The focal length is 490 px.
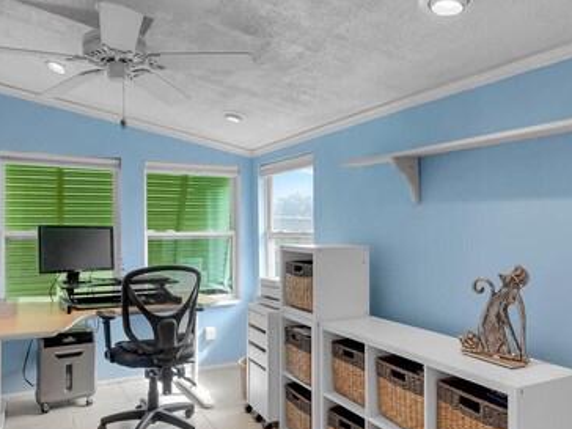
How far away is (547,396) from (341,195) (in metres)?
1.92

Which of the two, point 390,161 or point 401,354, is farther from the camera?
point 390,161

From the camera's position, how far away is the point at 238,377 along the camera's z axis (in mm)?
4224

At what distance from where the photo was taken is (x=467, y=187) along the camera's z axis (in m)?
2.53

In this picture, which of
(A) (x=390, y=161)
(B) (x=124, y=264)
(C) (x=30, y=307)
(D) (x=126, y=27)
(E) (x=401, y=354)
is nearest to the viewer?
(D) (x=126, y=27)

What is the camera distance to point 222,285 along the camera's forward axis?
187 inches

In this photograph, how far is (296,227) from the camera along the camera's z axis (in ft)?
14.3

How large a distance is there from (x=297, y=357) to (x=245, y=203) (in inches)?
80.7

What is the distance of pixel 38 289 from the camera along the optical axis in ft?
12.6

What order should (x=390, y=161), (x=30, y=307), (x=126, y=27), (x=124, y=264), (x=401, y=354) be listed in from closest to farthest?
(x=126, y=27)
(x=401, y=354)
(x=390, y=161)
(x=30, y=307)
(x=124, y=264)

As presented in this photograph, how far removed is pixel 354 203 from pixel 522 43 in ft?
5.07

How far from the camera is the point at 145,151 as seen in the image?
4183 millimetres

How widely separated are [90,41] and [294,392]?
2325mm

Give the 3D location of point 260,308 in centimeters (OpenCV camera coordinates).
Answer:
(-18, 64, 331)

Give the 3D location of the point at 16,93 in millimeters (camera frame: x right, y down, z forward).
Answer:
(-2076, -931, 3587)

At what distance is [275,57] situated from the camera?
2.45m

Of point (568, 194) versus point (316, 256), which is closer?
point (568, 194)

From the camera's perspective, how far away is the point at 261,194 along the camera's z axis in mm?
4623

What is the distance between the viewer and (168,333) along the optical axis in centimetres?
294

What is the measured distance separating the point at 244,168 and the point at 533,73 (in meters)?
2.94

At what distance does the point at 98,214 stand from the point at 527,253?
10.6ft

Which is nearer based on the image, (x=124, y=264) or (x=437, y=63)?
(x=437, y=63)

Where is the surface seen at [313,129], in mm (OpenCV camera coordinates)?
(200, -646, 3727)
